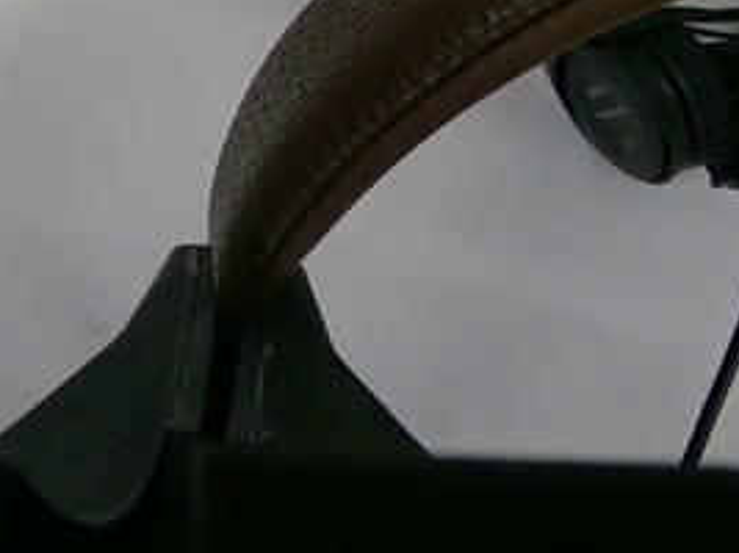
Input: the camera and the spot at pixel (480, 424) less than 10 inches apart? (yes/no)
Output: No
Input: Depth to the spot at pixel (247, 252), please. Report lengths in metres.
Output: About 0.115 metres
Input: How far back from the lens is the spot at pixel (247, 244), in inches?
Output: About 4.5 inches
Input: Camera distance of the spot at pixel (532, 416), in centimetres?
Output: About 48.2 centimetres
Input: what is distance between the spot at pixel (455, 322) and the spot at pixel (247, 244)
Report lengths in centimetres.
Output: About 34.5 centimetres
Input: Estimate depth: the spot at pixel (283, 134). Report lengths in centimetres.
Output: About 10.9 centimetres
